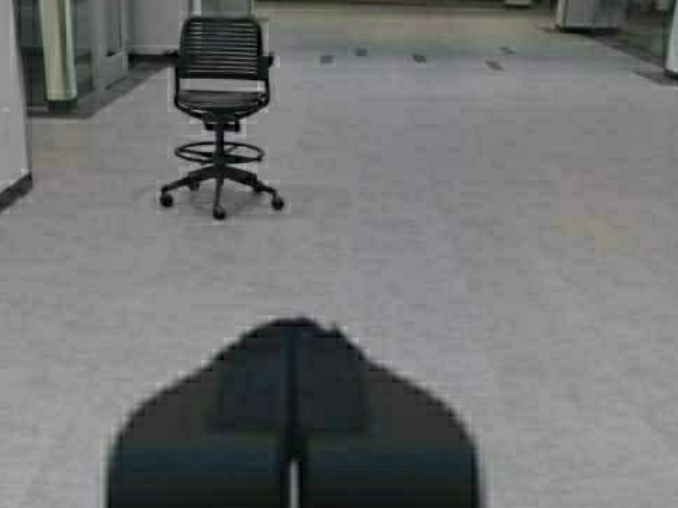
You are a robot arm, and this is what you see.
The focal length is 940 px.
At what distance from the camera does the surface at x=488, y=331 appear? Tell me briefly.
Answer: About 321 centimetres.
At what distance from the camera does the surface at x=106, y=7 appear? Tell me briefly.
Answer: About 800 centimetres.
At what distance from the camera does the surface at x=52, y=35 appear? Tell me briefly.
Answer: About 655 centimetres.
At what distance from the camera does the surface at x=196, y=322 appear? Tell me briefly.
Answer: About 318 centimetres.
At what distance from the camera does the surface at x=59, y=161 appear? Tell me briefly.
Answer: About 534 centimetres.
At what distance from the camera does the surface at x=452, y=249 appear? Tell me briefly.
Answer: About 405 centimetres.
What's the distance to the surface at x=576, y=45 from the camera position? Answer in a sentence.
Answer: Its depth is about 1199 centimetres.
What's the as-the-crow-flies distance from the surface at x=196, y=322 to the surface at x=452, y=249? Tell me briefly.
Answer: About 133 centimetres apart.
